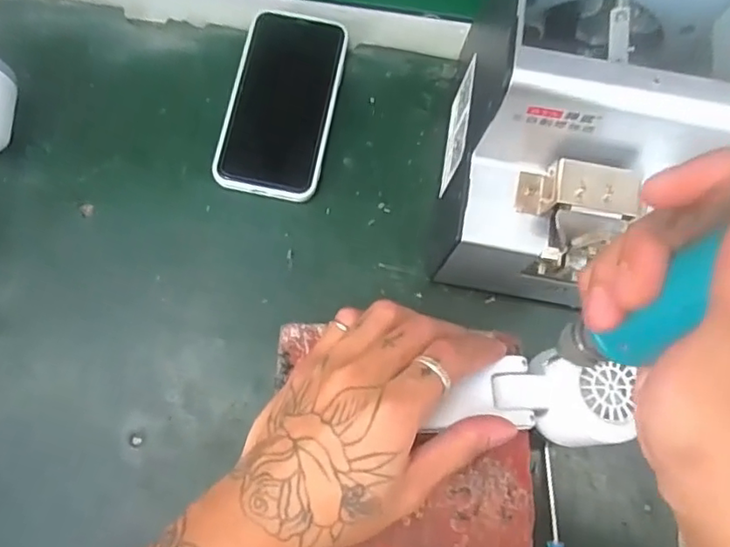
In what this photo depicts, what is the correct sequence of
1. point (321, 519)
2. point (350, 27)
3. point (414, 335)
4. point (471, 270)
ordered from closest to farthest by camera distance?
point (321, 519), point (414, 335), point (471, 270), point (350, 27)

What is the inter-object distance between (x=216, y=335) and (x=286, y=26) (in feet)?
0.778

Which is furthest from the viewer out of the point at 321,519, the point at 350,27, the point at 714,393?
the point at 350,27

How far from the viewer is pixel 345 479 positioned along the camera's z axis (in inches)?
10.61

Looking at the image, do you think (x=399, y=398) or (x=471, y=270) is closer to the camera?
(x=399, y=398)

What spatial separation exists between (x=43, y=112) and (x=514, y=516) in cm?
41.2

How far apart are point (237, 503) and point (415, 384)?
0.342 ft

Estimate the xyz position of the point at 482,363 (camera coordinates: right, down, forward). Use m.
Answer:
(0.060, 0.046, 0.310)

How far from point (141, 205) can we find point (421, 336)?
0.745 ft

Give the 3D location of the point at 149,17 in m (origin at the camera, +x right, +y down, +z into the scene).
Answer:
(-0.167, -0.198, 0.454)

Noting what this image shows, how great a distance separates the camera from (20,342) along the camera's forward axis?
14.65 inches

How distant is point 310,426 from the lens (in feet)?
0.915

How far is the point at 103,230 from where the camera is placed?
0.398m

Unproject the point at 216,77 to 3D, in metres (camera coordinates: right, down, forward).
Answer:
(-0.111, -0.146, 0.440)

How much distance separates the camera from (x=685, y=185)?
0.197 meters

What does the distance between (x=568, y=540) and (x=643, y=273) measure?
229 millimetres

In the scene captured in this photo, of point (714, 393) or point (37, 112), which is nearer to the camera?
point (714, 393)

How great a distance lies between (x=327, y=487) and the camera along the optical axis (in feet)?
0.889

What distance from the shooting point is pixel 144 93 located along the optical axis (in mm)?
435

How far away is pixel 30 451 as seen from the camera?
1.135 feet

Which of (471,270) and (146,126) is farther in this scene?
(146,126)

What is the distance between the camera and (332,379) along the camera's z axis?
286mm

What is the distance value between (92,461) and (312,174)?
237 mm
